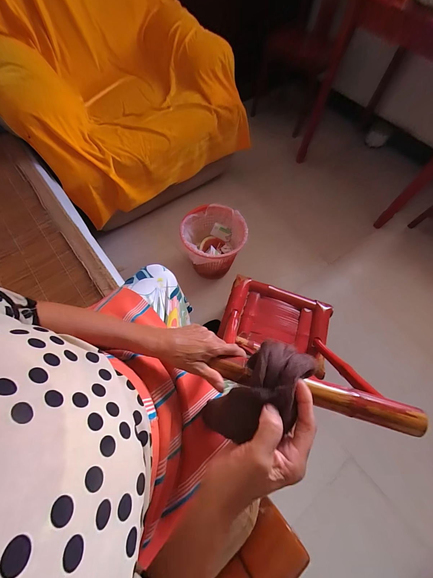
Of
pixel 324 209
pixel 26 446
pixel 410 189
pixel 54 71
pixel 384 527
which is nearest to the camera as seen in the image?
pixel 26 446

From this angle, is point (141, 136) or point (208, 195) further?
point (208, 195)

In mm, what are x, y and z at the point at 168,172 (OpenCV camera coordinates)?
(-235, -576, 1153)

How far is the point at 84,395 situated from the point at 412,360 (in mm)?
1477

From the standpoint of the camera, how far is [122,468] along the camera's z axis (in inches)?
8.03

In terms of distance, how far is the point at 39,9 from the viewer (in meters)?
0.933

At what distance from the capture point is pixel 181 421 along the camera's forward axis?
41.5 centimetres

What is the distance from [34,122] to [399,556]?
1910 millimetres

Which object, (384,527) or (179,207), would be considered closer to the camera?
(384,527)

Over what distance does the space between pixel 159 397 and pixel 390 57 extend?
2.353 meters

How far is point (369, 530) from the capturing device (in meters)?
0.809

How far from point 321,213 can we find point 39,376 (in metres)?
1.975

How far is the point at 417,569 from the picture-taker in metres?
0.744

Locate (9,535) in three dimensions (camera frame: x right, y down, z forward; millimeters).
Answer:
(-115, 136, 130)

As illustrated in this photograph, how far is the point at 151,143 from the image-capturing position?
3.393 ft

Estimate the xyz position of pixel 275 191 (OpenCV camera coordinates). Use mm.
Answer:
(416, -686, 1649)

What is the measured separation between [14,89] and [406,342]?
6.703 ft

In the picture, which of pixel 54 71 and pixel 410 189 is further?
pixel 410 189

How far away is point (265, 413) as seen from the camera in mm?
237

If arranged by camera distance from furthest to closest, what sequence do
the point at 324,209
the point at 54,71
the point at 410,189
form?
the point at 324,209 > the point at 410,189 > the point at 54,71

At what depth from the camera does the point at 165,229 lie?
1.643 meters

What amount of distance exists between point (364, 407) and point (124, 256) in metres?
1.146

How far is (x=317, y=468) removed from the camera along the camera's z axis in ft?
2.882
